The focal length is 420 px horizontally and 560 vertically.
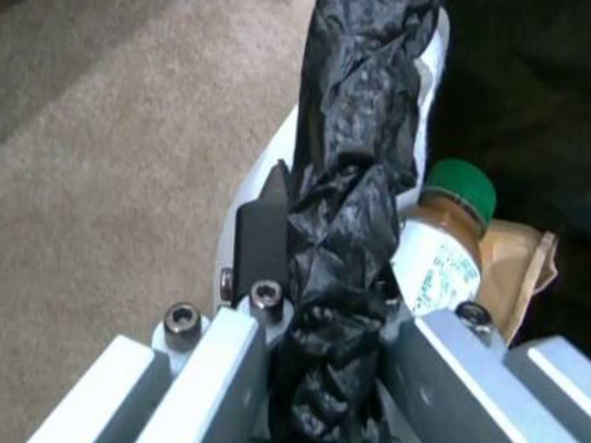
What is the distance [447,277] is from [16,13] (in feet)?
1.902

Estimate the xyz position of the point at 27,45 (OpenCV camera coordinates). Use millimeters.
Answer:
(-346, -170, 501)

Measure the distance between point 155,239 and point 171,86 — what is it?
7.15 inches

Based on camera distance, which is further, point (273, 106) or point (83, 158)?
point (273, 106)

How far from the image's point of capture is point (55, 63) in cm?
50.8

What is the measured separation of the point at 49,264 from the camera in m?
0.421

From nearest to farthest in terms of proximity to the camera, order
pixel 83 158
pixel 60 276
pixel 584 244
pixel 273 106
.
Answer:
pixel 584 244 < pixel 60 276 < pixel 83 158 < pixel 273 106

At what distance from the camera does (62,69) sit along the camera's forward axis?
0.509 m

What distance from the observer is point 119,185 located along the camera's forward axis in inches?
19.02

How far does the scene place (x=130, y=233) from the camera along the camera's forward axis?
467 mm

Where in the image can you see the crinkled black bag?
(352,144)

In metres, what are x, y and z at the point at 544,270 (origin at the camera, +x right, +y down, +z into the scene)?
(0.142, 0.021, 0.254)

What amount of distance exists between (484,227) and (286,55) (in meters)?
0.487

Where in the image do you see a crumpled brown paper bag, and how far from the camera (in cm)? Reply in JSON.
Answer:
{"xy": [520, 265], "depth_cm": 25.8}

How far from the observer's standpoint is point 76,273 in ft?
1.406

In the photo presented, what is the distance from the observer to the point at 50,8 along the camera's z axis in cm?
53.5

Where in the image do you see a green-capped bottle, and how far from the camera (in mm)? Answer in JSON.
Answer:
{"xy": [447, 244], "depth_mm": 229}

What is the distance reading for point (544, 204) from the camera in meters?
0.254

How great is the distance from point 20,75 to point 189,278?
28.7 centimetres

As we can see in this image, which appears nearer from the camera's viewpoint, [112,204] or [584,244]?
[584,244]
